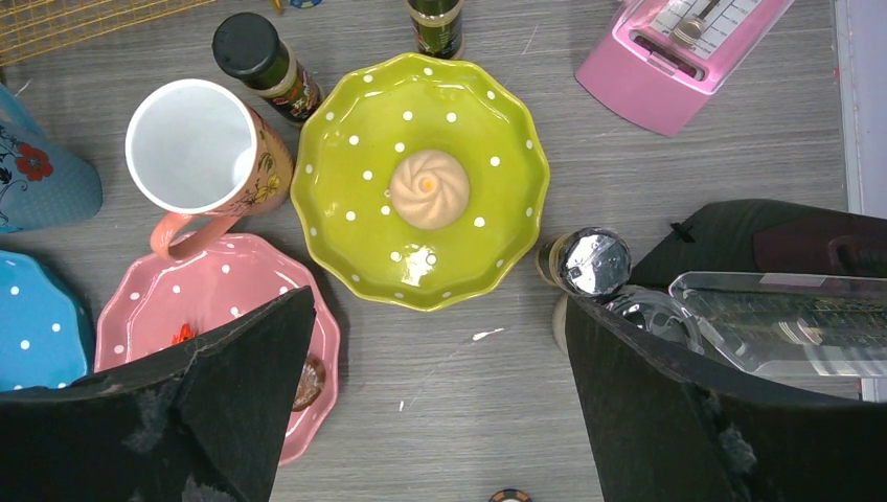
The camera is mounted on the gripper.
How much reach is still needed along the approach axis to get level with the blue dotted scalloped plate at x=47, y=340? The blue dotted scalloped plate at x=47, y=340: 95 mm.
What's the sideways correction so the jaws line up with the blue dotted scalloped plate at x=47, y=340? About 324 mm left.
